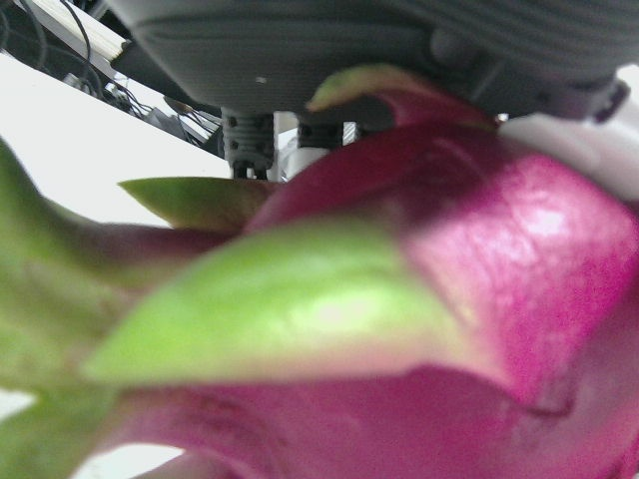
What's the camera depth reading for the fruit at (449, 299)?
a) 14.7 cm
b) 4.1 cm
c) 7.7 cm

c

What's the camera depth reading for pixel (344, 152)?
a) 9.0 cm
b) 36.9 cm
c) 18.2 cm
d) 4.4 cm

a

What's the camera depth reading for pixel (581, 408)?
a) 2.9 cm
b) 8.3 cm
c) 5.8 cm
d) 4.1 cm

b

